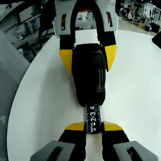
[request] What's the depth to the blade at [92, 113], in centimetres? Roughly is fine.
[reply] 12 centimetres
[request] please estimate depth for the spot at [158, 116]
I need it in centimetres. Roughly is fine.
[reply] 10 centimetres
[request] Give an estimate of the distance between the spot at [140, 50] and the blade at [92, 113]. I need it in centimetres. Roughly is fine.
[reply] 29 centimetres
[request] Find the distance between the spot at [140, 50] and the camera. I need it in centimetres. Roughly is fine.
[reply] 24 centimetres
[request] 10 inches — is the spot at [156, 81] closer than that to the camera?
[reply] Yes
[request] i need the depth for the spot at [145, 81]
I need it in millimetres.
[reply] 155 millimetres
